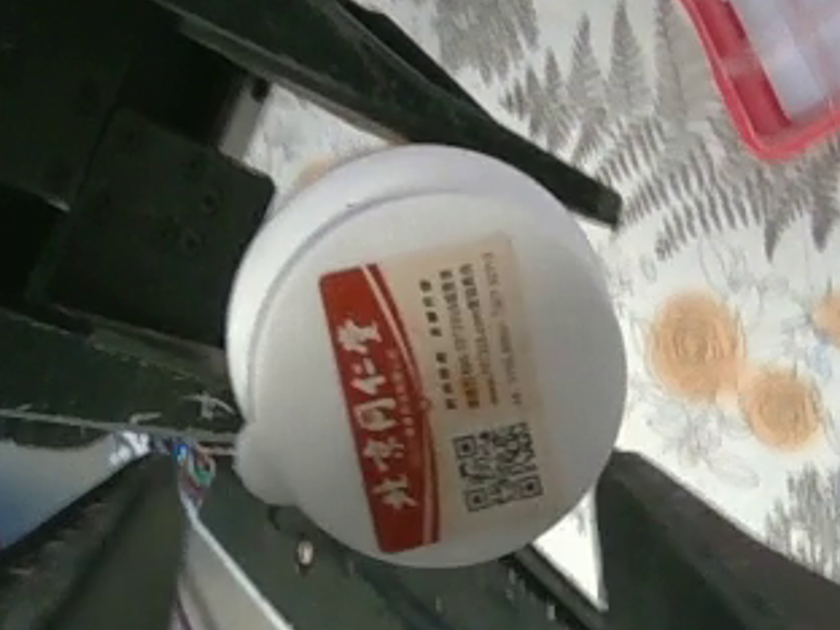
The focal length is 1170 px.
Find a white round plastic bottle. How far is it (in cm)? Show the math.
Location: (426, 356)
Edge pixels: (426, 146), (426, 564)
Size in the image = 564 − 146 = 418 px
Real size ≈ 4.5 cm
Depth = focal length × real size / size in the image = 1170 × 4.5 / 418 = 12.6 cm
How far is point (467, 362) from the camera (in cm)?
12.2
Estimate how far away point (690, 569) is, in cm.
9.9
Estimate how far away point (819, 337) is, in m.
0.412
